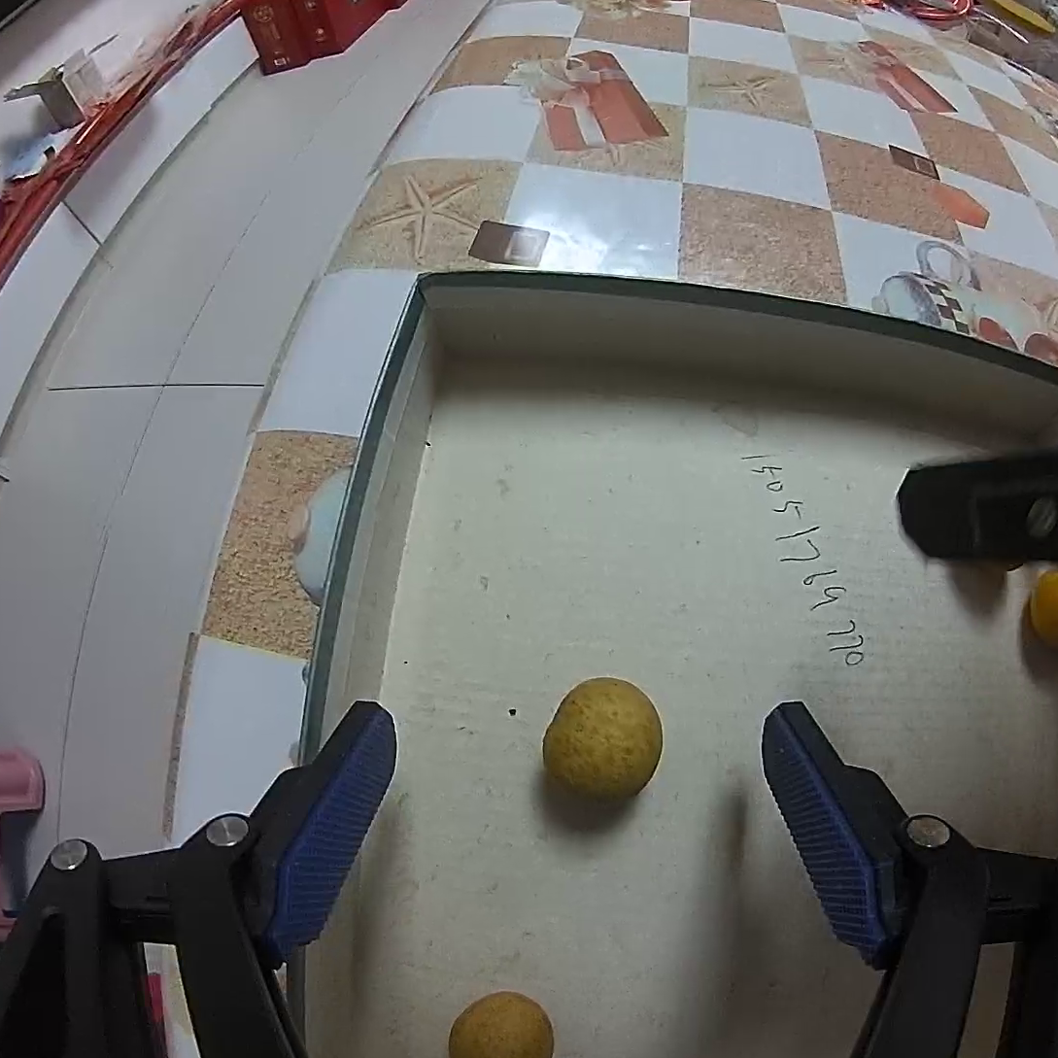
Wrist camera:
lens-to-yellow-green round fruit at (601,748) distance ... 12cm
